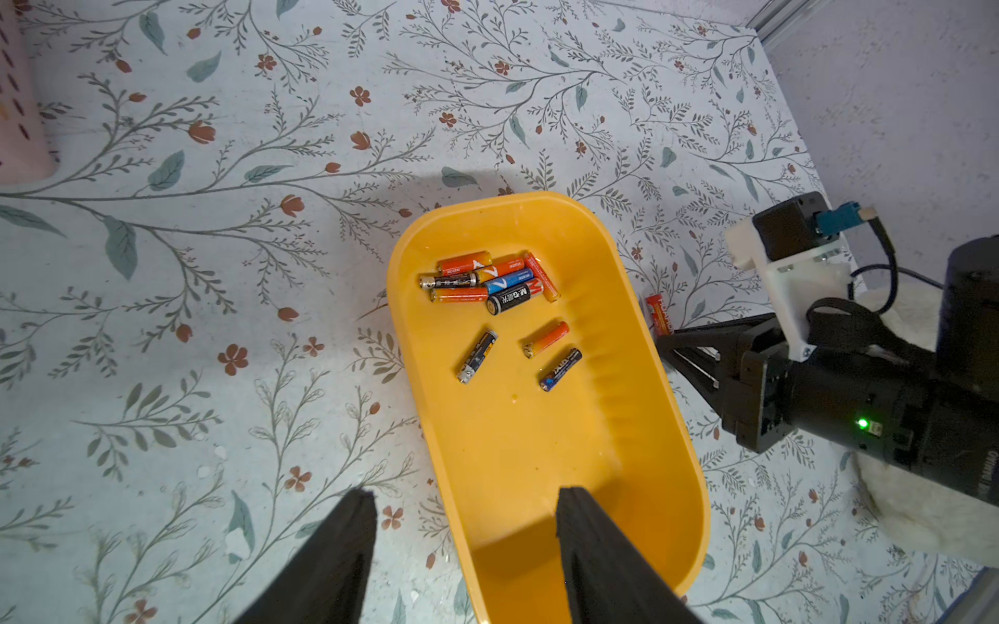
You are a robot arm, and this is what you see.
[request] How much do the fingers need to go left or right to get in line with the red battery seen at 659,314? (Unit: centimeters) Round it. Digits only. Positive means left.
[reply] -17
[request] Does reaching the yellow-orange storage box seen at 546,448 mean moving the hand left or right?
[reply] right
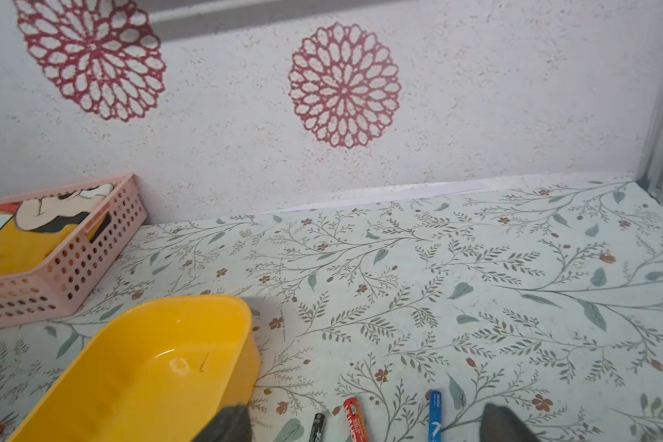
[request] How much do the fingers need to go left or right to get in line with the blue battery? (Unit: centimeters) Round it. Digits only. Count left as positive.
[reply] -6
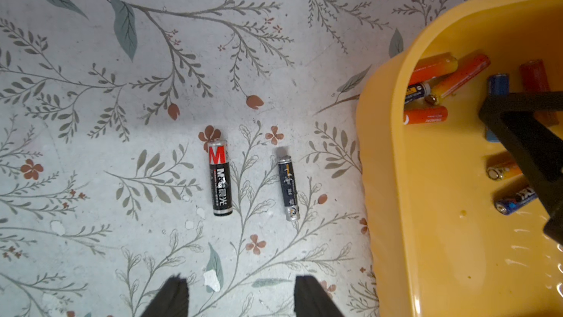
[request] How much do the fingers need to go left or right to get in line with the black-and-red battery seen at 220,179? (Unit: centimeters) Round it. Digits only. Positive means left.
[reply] 2
